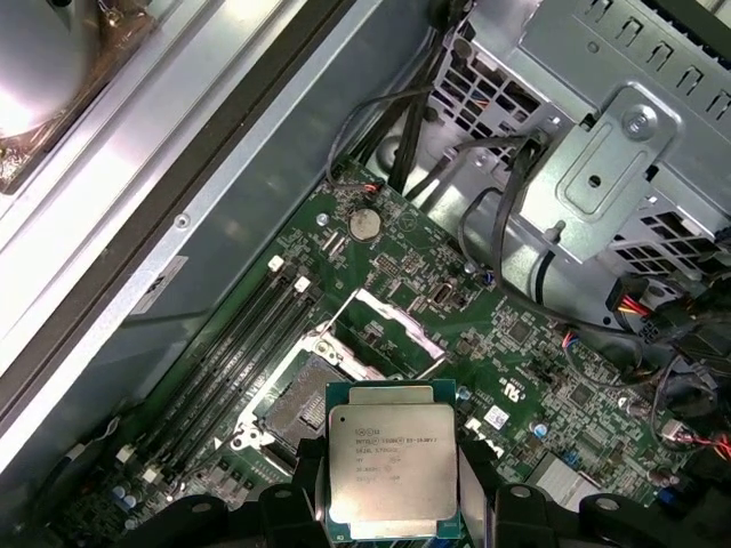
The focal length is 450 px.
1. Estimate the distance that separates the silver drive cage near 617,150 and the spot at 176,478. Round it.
Around 0.31m
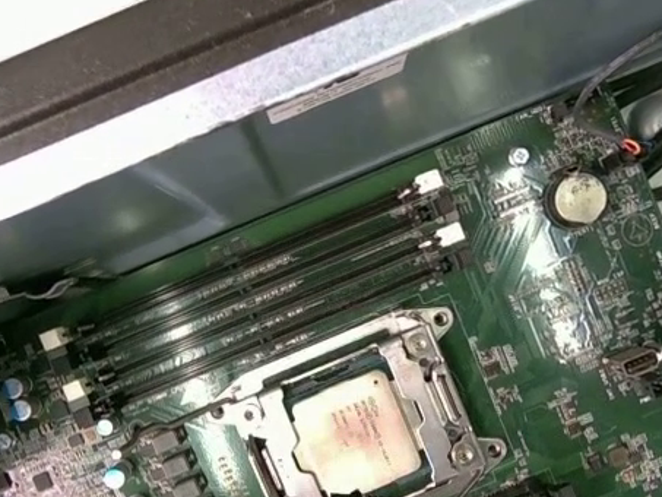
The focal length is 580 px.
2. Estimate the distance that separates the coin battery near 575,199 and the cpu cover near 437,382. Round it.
Around 0.09m
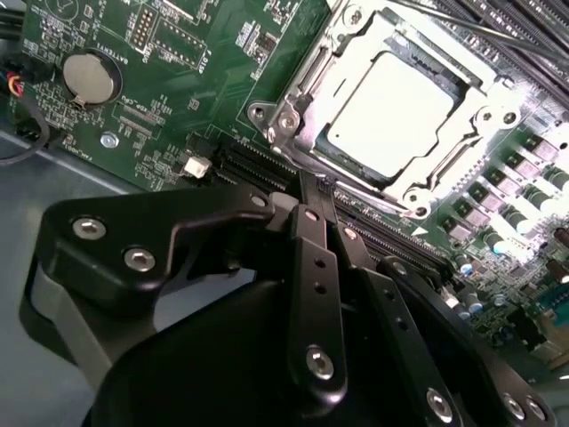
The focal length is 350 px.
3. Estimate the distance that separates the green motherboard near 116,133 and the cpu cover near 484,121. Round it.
Around 0.16m
